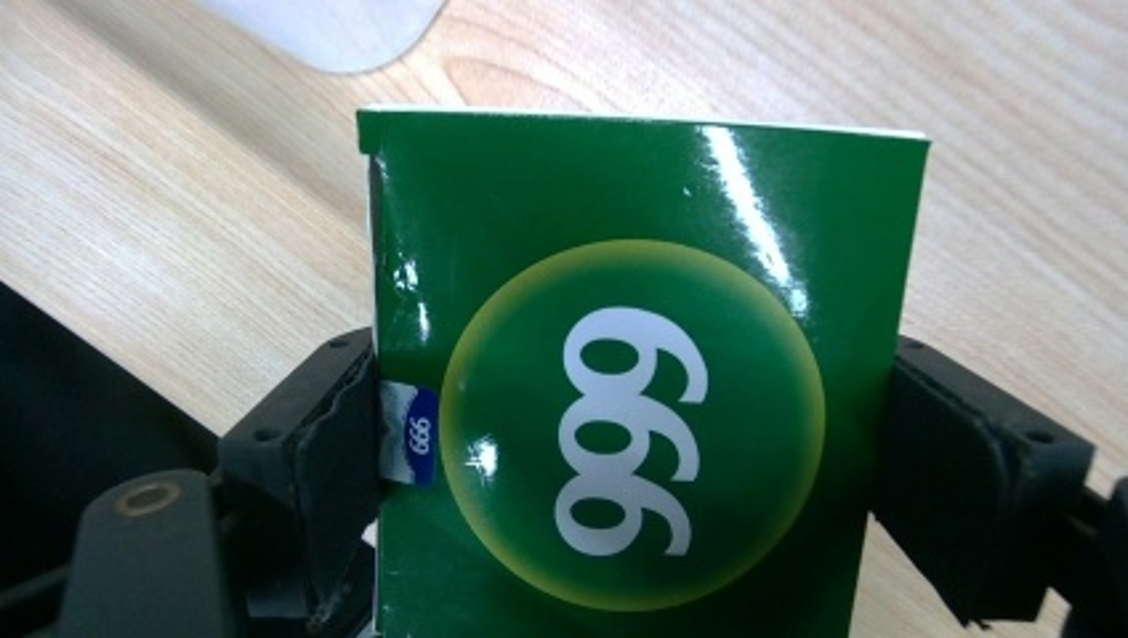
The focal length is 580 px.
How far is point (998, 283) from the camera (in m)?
0.16
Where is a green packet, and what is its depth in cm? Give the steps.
Pixel: (639, 269)
Opposite edges: (381, 373), (887, 373)
Size in pixels = 887 - 381 = 506 px
Physical size ≈ 7.2 cm
Depth = focal length × physical size / size in pixels = 580 × 7.2 / 506 = 8.3 cm
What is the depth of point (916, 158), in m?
0.07
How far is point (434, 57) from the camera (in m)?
0.16
